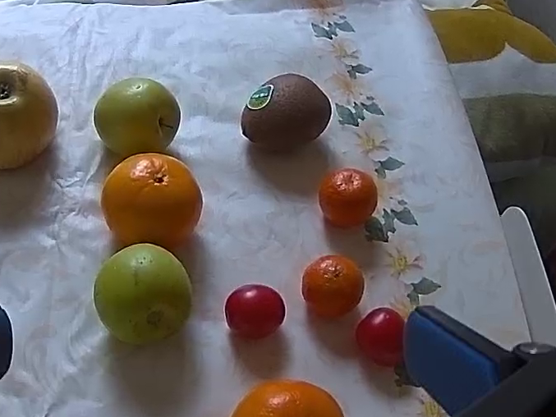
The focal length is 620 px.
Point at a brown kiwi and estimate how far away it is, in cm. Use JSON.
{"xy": [287, 111], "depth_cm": 39.0}
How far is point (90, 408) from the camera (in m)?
0.30
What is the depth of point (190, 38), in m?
0.48
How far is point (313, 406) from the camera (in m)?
0.27
